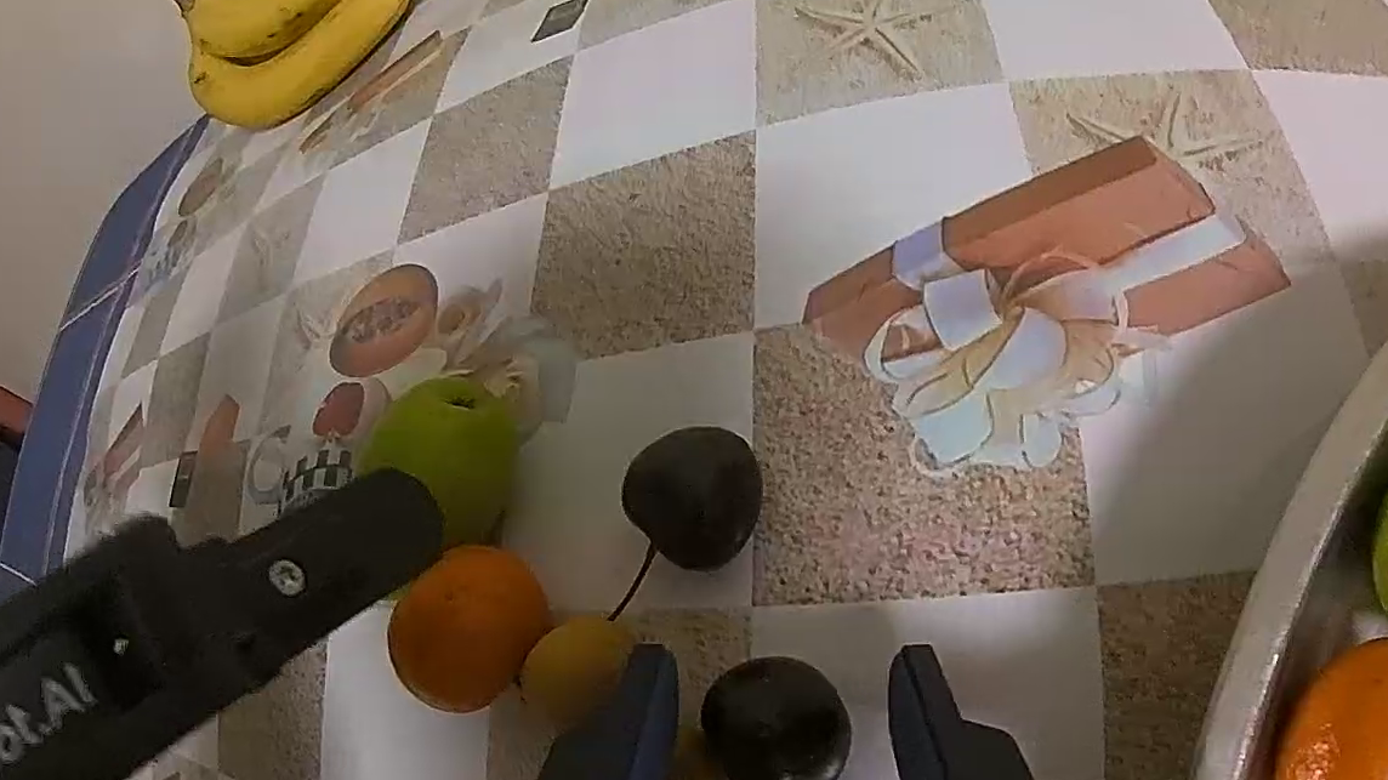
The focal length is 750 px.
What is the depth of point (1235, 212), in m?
0.133
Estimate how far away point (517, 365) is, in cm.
18.7
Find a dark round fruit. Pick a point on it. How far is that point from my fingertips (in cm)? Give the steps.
Where the fingertips would meet: at (781, 680), depth: about 12.9 cm
Dark round fruit: at (775, 723), depth: about 11.7 cm
Ahead = object depth - fingertip depth = 11.7 - 12.9 = -1.2 cm
Right of the fingertips: about -0.1 cm
Down from the fingertips: about 0.4 cm
Distance = sqrt(ahead^2 + right^2 + down^2) = sqrt((-1.2)^2 + (-0.1)^2 + 0.4^2) = 1.3 cm
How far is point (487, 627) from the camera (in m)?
0.134
